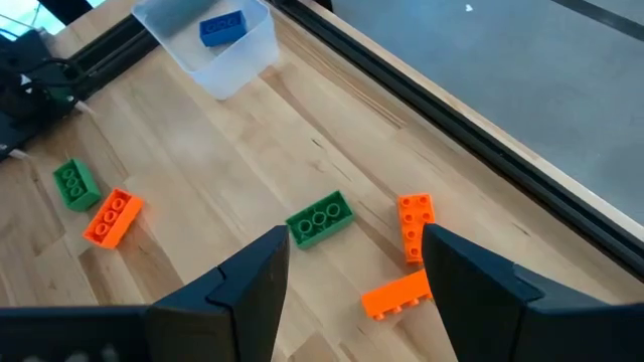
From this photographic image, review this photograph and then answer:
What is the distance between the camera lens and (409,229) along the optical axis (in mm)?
309

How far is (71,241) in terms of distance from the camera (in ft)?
1.276

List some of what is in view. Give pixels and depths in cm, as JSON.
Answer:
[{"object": "green block", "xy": [319, 218], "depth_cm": 33.3}]

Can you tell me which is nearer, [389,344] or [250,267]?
[250,267]

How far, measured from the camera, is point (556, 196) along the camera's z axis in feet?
1.014

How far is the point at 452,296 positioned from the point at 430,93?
33.2 centimetres

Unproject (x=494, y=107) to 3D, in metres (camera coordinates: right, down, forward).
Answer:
(0.673, -0.301, 1.311)

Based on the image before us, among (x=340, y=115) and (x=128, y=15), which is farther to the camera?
(x=128, y=15)

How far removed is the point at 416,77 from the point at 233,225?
0.900ft

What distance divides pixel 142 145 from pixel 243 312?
43.7 centimetres

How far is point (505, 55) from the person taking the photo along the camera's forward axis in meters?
1.398

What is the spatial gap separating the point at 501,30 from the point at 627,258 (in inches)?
58.53

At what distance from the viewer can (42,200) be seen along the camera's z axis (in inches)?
16.58

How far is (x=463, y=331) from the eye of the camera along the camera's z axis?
0.261ft

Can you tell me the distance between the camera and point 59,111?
45.6cm

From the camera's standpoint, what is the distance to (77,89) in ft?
1.536

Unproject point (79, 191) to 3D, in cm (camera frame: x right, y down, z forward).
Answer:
(-30.1, 1.2, 39.1)

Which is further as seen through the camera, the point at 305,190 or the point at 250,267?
the point at 305,190
